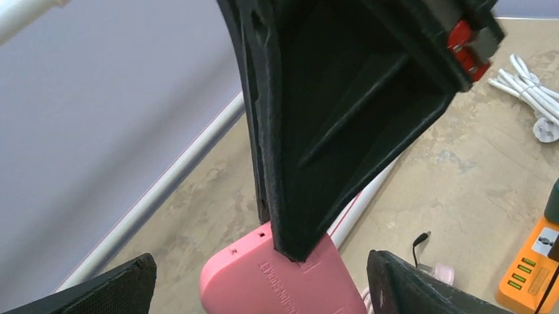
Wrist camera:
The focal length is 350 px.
**If the picture stays fixed, which way must the frame move to put the orange plastic power strip in the centre, left or right?**
Right

**Say someone nudges the orange plastic power strip straight away from the middle of the picture. Would it slide right or left?**
Right

